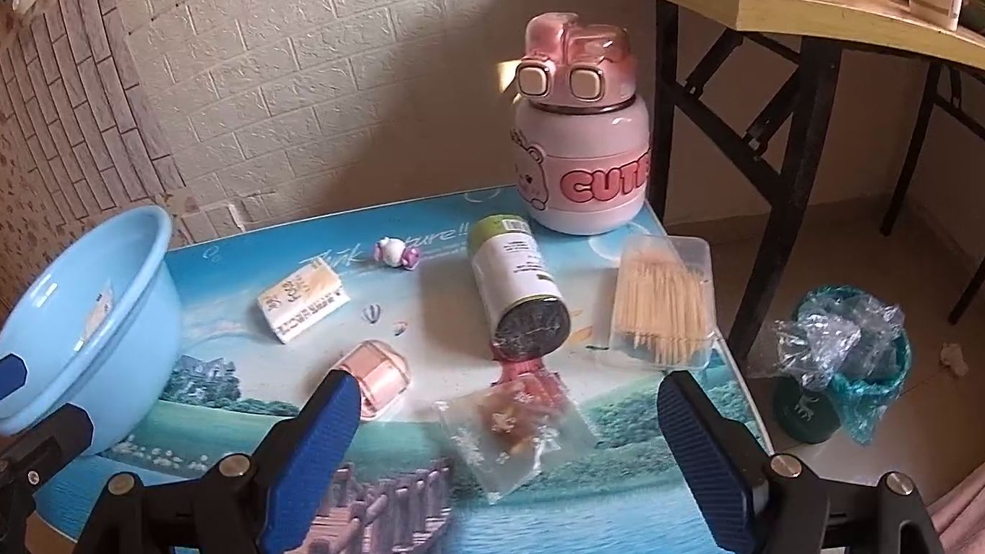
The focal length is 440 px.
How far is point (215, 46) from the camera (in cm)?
65.1
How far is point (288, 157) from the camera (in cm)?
83.3
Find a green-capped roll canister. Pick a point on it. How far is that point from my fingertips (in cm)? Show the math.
Where the fingertips would meet: pixel (512, 375), depth ~ 12.9 cm
Green-capped roll canister: pixel (529, 320), depth ~ 23.8 cm
Ahead = object depth - fingertip depth = 23.8 - 12.9 = 10.9 cm
Right of the fingertips ~ 1.0 cm
Down from the fingertips ~ 0.0 cm
Distance = sqrt(ahead**2 + right**2 + down**2) = sqrt(10.9**2 + 1.0**2 + 0.0**2) = 10.9 cm
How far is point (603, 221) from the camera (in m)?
0.324
